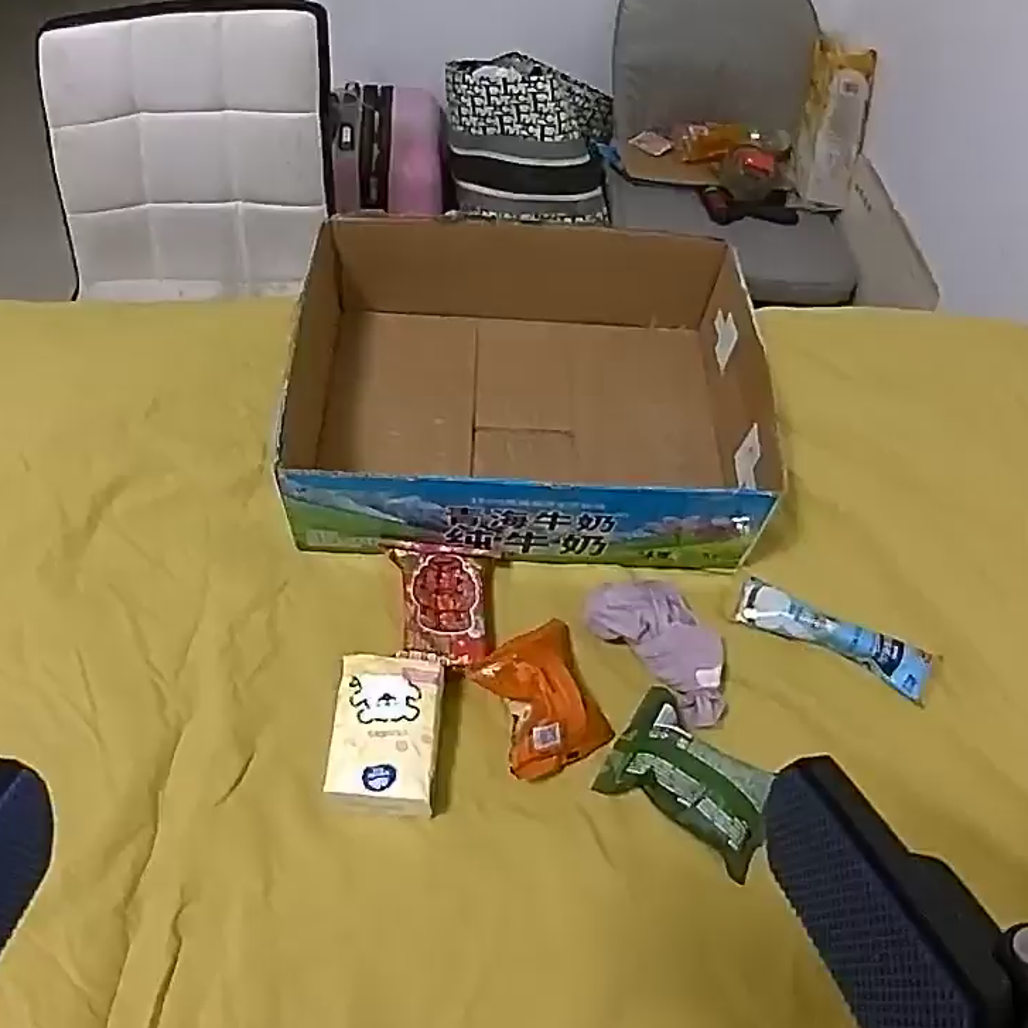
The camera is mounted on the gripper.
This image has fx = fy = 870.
Question: With the camera turned upside down around its lens axis, which side of the red packet at (441,600) would the light-blue tube pack at (829,635) be on, right or left?
Answer: left

Question: Compared with the green packet at (692,786), which side edge of the frame is the cream tissue pack at (383,733) farther from, left or right?
Answer: right

Question: If the light-blue tube pack at (829,635) were moved halfway toward the red packet at (441,600), would it then be right of the red packet at (441,600) in the camera's view?
Answer: yes

